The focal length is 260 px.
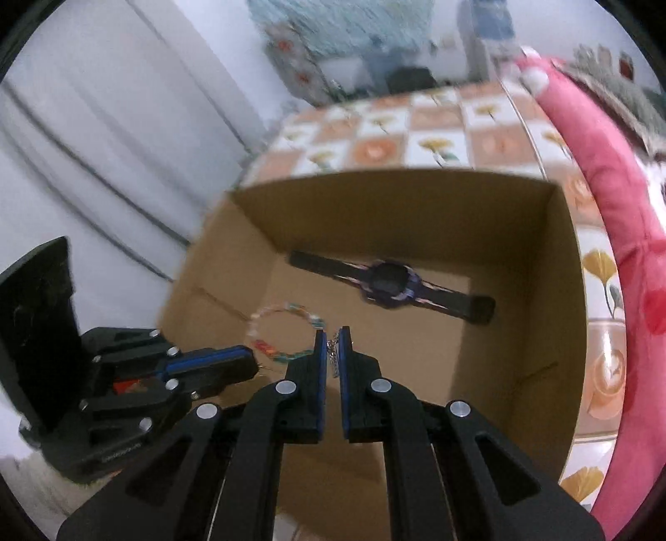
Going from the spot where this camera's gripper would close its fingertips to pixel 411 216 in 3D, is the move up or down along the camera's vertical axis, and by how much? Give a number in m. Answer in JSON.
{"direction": "up", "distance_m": 0.084}

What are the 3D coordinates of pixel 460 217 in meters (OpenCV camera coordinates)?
(0.099, -0.044, 0.171)

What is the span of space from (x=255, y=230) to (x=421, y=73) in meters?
1.51

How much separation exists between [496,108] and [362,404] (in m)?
0.47

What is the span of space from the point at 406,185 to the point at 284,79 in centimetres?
192.7

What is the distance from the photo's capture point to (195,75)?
1.07 metres

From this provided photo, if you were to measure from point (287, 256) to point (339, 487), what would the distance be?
0.27 metres

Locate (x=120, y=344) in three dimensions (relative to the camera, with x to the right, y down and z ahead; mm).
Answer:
(-138, 46, 122)

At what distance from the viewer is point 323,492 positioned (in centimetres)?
17.1

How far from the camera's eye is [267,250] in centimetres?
31.1

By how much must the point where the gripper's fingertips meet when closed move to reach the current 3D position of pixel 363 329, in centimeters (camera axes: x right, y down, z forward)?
(3.0, 1.4, 10.4)

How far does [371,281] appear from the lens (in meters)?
0.24

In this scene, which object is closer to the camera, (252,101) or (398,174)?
(398,174)

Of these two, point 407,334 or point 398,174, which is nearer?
point 398,174

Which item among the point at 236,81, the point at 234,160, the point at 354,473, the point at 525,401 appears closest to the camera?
the point at 525,401

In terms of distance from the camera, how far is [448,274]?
0.22 m

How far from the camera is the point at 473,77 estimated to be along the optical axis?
1.16 meters

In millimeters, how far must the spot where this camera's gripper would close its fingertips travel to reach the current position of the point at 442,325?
123

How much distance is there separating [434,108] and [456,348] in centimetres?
41.3

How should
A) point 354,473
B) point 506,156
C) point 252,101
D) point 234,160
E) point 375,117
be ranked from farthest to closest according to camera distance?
1. point 234,160
2. point 252,101
3. point 375,117
4. point 506,156
5. point 354,473

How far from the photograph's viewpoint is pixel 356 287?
0.26 meters

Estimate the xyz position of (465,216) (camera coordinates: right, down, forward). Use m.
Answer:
(0.101, -0.044, 0.168)

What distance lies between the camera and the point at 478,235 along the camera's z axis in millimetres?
179

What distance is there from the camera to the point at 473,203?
154 millimetres

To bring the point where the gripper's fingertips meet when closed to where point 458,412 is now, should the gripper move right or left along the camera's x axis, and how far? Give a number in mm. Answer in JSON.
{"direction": "right", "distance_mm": 38}

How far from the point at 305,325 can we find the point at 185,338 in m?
0.12

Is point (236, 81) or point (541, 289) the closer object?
point (541, 289)
